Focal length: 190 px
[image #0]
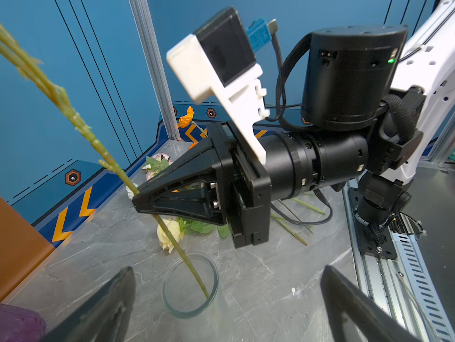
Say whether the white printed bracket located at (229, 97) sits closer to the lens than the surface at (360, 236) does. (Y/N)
Y
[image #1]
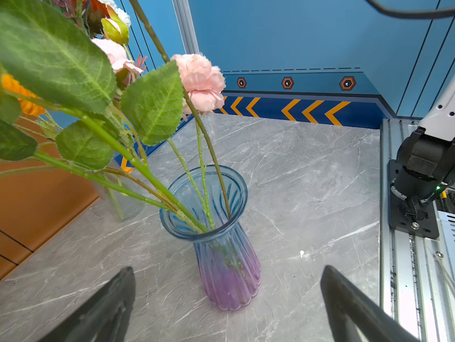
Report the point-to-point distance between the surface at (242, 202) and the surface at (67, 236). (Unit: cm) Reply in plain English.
roughly 54.8cm
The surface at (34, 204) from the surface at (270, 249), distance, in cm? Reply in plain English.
Somewhere around 60.5cm.
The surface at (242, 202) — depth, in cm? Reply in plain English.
The depth is 20.4cm.
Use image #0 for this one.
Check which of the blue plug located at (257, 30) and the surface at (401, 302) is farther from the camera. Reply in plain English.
The surface at (401, 302) is deeper.
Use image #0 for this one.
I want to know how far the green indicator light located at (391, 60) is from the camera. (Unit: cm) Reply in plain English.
Somewhere near 11.9cm.
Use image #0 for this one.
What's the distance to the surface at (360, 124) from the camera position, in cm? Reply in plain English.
Close to 14.5cm.
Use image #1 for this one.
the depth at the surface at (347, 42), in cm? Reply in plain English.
Around 55.9cm.
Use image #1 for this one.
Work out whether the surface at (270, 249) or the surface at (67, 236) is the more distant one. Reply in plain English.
The surface at (67, 236), by depth.
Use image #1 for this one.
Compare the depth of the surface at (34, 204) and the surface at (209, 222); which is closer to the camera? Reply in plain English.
It looks like the surface at (209, 222) is nearer.
